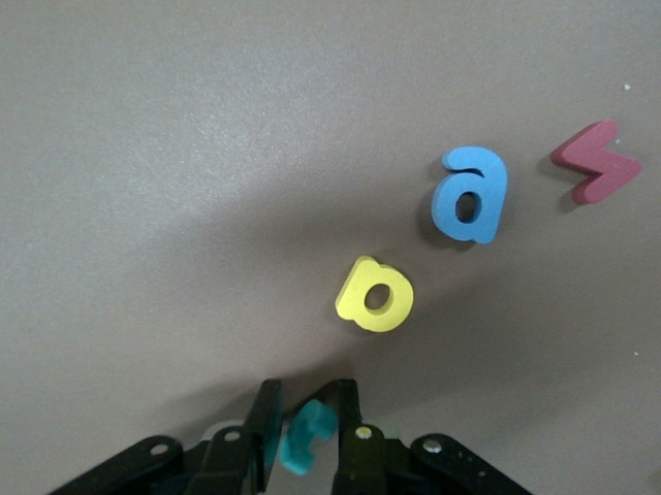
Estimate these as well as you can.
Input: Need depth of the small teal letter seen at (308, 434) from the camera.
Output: The small teal letter seen at (308, 434) has a depth from the camera of 6.0 inches.
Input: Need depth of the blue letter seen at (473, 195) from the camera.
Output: The blue letter seen at (473, 195) has a depth from the camera of 5.9 inches.
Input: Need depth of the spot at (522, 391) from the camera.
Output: The spot at (522, 391) has a depth from the camera of 6.5 inches.
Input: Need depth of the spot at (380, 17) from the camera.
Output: The spot at (380, 17) has a depth from the camera of 5.5 inches.
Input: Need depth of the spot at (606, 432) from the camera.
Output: The spot at (606, 432) has a depth from the camera of 6.7 inches.
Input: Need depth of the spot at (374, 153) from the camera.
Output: The spot at (374, 153) has a depth from the camera of 5.8 inches.
